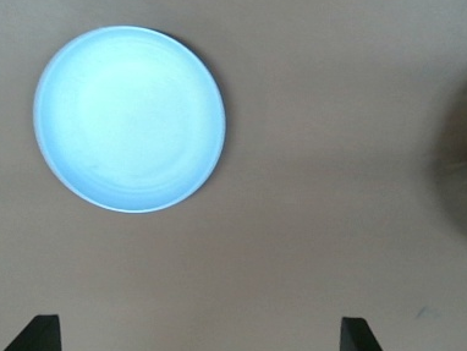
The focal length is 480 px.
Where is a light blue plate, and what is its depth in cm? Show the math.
Location: (130, 118)
Edges: (34, 119), (224, 119)
Span in pixels = 224 − 34 = 190 px
Physical span ≈ 20.3 cm
Distance = focal length × physical span ÷ span in pixels = 480 × 20.3 ÷ 190 = 51.3 cm
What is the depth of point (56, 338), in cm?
14.8
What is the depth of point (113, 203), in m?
0.533
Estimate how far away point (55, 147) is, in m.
0.518
